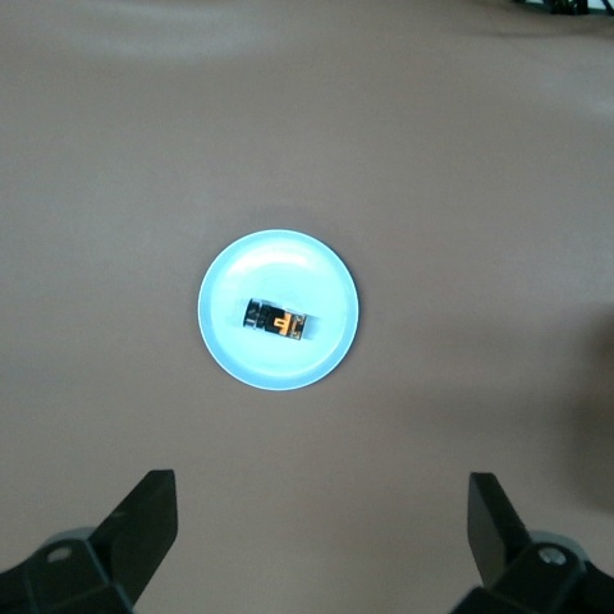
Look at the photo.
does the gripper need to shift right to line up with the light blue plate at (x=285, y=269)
no
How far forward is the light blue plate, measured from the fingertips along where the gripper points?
43 cm
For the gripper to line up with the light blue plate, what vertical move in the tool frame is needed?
up 8 cm
